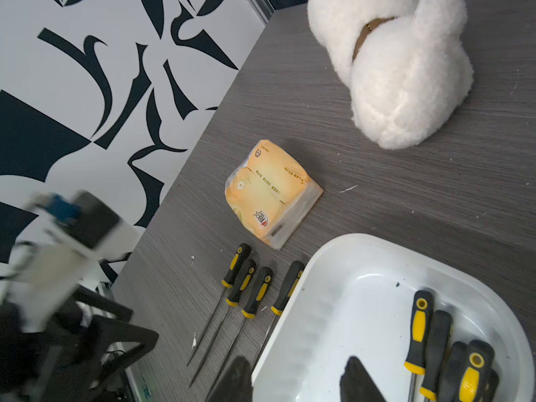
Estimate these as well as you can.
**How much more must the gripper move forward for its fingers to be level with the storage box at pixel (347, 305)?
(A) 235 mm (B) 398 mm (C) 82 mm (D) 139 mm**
D

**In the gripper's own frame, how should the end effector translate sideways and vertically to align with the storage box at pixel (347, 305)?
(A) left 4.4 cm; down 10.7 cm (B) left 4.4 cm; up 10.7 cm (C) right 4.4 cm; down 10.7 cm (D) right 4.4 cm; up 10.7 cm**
C

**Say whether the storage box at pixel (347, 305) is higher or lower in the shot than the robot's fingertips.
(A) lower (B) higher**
B

